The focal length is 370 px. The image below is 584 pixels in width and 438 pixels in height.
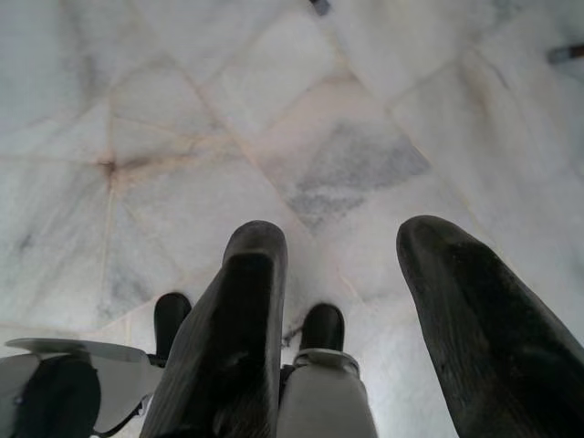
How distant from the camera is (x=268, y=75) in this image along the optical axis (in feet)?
2.31

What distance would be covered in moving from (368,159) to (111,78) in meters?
0.52

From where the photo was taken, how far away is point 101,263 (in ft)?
2.24

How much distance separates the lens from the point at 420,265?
85 mm

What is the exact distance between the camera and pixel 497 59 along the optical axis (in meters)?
0.69

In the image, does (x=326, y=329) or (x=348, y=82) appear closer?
(x=326, y=329)

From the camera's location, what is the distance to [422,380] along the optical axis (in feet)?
2.09

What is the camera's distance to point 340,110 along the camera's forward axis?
0.69m

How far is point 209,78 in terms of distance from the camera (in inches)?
27.90

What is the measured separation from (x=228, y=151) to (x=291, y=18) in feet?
0.95

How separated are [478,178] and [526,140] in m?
0.11

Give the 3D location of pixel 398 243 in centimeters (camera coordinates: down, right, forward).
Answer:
(0.8, 3.0, 10.6)

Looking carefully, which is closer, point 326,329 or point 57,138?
point 326,329

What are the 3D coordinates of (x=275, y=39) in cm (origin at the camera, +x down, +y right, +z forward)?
(-33.9, -3.5, 71.0)

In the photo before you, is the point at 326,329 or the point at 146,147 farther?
the point at 146,147

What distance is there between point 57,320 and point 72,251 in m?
0.13

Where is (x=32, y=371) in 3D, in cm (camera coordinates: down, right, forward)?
(12.1, -20.3, 28.6)

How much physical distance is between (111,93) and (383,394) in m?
0.75

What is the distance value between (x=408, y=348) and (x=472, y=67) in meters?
0.53

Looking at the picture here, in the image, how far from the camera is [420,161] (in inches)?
26.60

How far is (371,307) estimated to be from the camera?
25.67 inches
